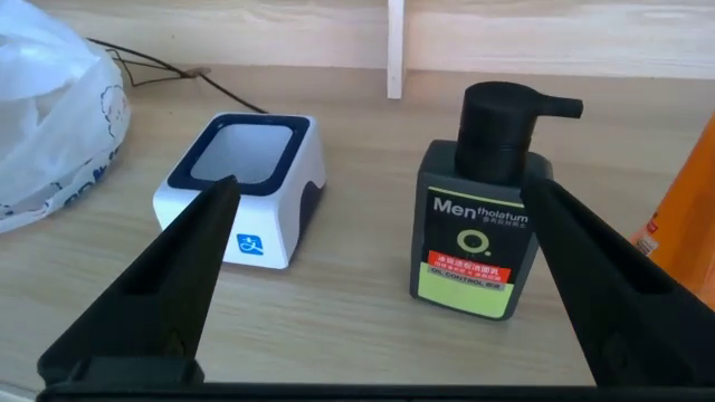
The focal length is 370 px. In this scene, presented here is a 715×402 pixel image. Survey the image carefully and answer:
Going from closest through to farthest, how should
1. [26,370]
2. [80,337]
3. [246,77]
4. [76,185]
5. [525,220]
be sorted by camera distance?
[80,337], [525,220], [26,370], [76,185], [246,77]

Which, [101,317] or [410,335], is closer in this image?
[101,317]

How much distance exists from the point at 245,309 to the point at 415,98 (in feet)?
1.030

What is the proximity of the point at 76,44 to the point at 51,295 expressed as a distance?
272 millimetres

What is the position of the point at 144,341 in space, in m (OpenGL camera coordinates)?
(-0.039, -0.025, -0.066)

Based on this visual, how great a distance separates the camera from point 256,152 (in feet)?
0.921

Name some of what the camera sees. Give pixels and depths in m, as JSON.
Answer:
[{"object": "black pump bottle", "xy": [478, 229], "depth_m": 0.179}]

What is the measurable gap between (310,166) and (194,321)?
0.666ft

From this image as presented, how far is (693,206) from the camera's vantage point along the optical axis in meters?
0.171

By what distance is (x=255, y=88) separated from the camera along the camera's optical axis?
0.487m

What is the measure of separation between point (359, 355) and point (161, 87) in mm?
499

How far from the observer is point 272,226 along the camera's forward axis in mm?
233

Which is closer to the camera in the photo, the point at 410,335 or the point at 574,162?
the point at 410,335

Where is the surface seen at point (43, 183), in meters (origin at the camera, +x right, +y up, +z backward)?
(-0.257, 0.016, -0.294)

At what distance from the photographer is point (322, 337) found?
0.718 feet

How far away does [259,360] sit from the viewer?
211 millimetres

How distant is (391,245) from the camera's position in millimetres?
273

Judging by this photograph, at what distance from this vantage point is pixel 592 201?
0.964ft
